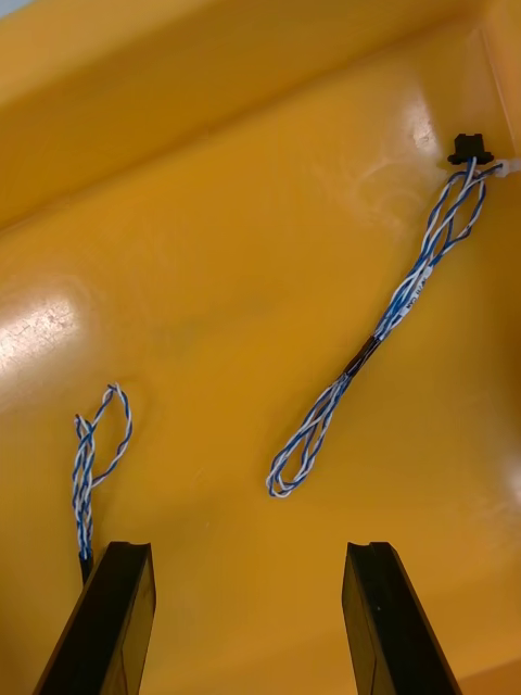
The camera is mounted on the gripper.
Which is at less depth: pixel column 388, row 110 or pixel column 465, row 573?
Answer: pixel column 388, row 110
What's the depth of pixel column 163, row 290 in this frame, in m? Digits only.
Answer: 0.165
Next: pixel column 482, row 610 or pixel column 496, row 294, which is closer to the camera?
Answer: pixel column 496, row 294
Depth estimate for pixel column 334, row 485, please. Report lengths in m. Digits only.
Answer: 0.181
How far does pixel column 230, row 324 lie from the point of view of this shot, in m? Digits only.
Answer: 0.168
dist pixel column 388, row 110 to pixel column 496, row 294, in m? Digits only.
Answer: 0.081
